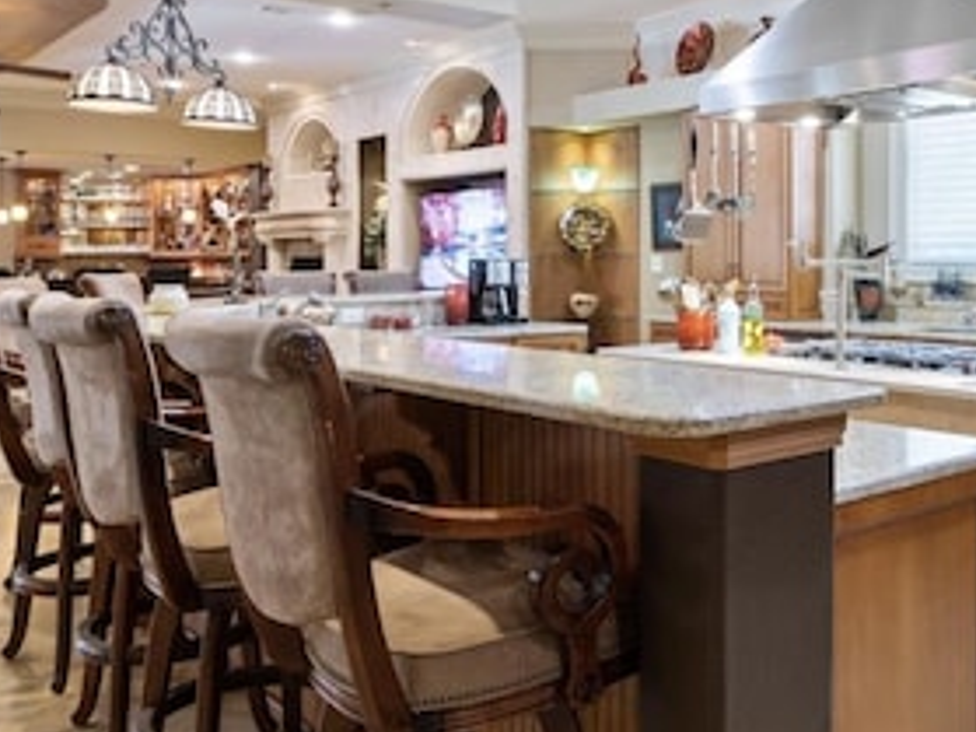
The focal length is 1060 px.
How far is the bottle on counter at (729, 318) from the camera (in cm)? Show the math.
Opposite edges: (729, 281), (729, 356)
Actual size ≈ 31.1 cm
Apparent size = 356 - 281 = 75 px
Distance = focal length * actual size / apparent size = 1060 * 31.1 / 75 = 439.5 cm
